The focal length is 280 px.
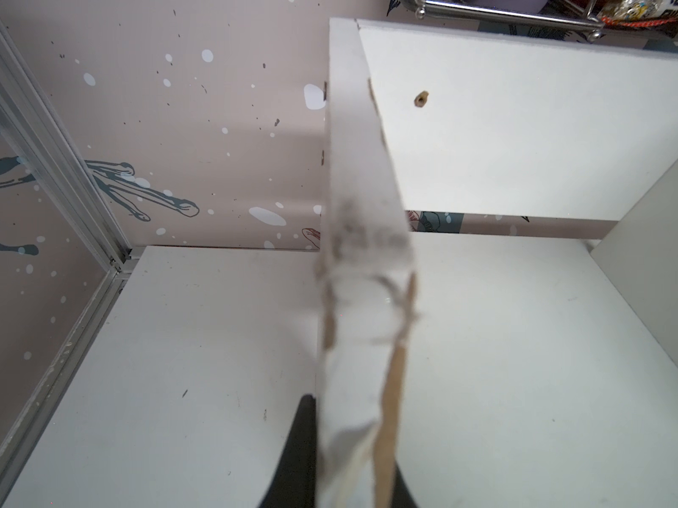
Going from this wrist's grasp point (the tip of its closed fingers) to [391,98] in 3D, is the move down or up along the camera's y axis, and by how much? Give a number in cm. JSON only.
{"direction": "up", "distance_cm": 11.0}

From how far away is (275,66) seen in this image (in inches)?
13.87

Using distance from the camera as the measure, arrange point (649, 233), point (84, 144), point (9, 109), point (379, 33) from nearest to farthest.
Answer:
point (379, 33)
point (649, 233)
point (9, 109)
point (84, 144)

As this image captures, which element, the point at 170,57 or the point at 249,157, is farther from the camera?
the point at 249,157

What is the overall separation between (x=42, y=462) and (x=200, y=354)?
0.17 metres

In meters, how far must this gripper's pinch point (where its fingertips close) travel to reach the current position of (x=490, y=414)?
0.07

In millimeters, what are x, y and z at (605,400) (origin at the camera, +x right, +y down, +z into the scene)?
(123, 63, 132)

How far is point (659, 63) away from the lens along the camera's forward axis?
0.11 meters

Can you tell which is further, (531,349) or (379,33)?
(531,349)

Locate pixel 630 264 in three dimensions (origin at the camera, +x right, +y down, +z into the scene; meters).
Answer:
(0.172, 0.006, 0.167)

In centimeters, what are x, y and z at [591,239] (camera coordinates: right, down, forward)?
(17.7, -1.0, 19.9)

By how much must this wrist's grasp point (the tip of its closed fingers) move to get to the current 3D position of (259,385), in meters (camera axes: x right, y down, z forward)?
(-0.102, 0.108, 0.270)

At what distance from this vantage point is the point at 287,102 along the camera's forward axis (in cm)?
38.2

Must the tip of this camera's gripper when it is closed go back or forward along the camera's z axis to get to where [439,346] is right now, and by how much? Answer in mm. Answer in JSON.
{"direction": "forward", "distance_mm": 49}

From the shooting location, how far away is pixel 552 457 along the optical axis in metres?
0.12

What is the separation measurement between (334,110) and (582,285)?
0.20 metres

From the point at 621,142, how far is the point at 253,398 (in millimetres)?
392

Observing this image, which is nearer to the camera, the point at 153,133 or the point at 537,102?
the point at 537,102

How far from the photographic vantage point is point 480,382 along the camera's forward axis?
13.5 centimetres

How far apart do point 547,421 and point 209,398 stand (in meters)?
0.35

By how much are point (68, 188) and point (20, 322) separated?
0.578ft

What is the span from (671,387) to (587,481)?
0.227 feet

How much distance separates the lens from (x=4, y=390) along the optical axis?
0.35m

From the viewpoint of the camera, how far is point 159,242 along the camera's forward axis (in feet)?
1.71

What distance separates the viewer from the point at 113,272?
0.50m

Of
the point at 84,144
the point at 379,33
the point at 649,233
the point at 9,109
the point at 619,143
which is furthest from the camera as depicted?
the point at 84,144

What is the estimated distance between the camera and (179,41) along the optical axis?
32.6 cm
